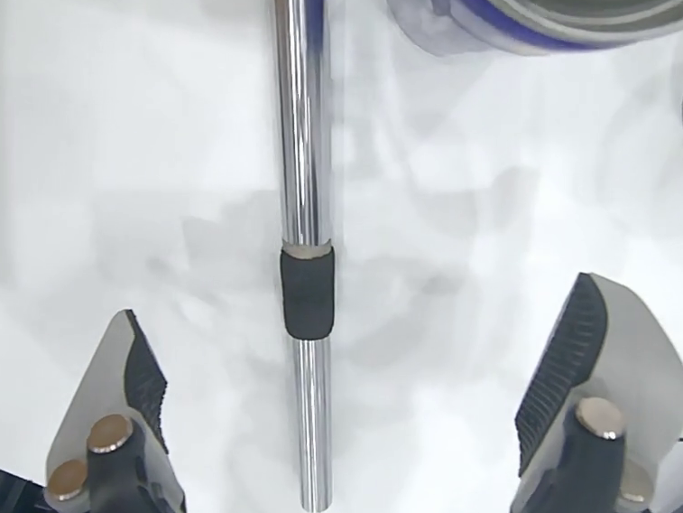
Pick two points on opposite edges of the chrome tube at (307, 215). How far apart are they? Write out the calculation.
Actual span: about 1.7 cm
Endpoints: (281, 216), (332, 215)
Apparent span = sqrt((332 - 281)^2 + (216 - 215)^2) = 51 px
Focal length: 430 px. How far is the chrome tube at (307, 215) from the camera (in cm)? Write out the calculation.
Distance from the camera = focal length * actual span / apparent span = 430 * 1.7 / 51 = 14.3 cm
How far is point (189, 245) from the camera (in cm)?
16.3
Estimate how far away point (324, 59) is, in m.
0.126
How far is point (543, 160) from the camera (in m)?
0.143
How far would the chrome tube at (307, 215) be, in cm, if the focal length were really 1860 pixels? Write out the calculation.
Distance from the camera = focal length * actual span / apparent span = 1860 * 1.7 / 51 = 62.0 cm
